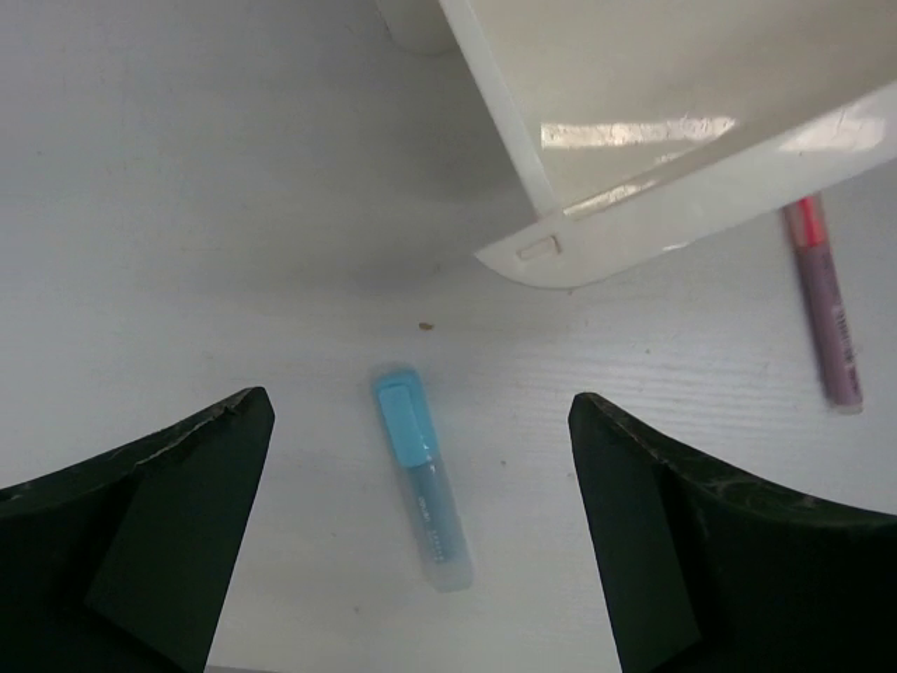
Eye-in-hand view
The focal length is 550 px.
**the drawer vs the marker, which is further away
a: the marker
b: the drawer**
a

**Please estimate the real-world length of the marker, taking its longest visible dimension.
a: 67 mm
b: 36 mm
c: 126 mm
d: 236 mm**
c

**What is the true 3D distance from the marker seen at (x=419, y=498) to the drawer seen at (x=673, y=212)?
a: 123 mm
b: 205 mm
c: 342 mm**
b

